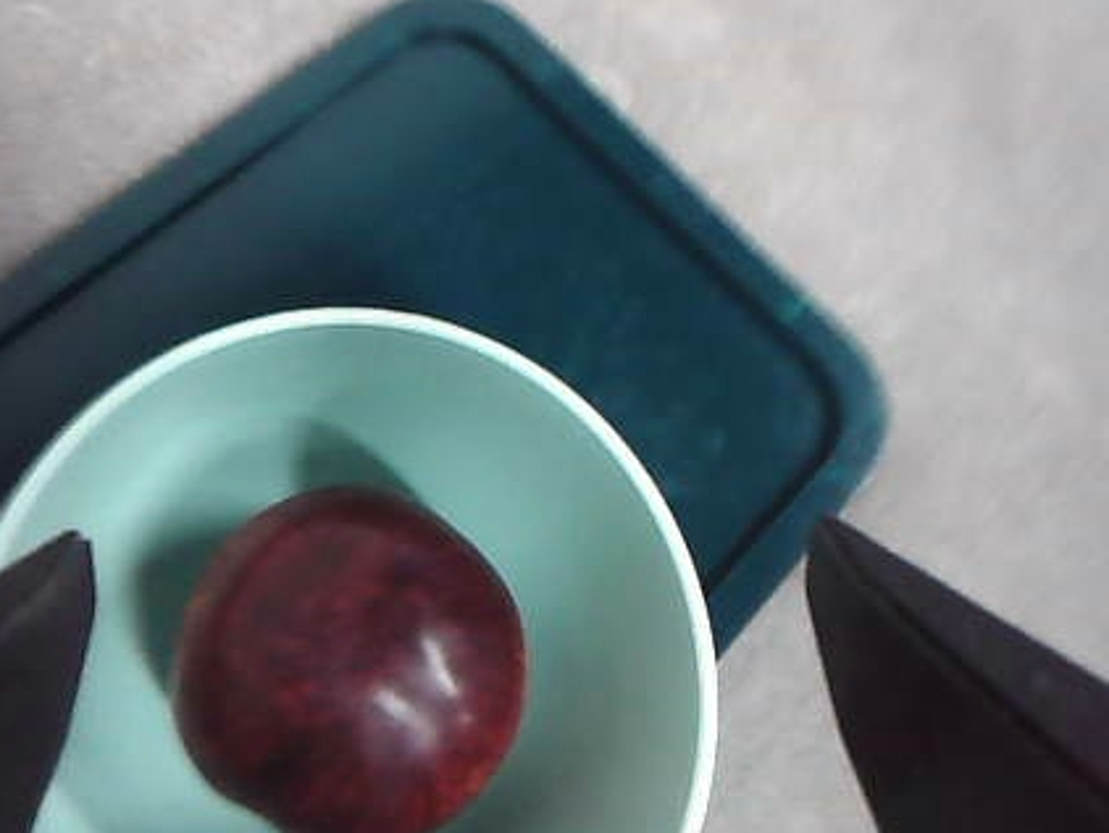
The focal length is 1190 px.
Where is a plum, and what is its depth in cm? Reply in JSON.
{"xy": [350, 668], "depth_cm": 19.5}
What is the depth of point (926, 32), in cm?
34.7
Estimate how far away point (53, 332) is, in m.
0.26
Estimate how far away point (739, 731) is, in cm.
25.9
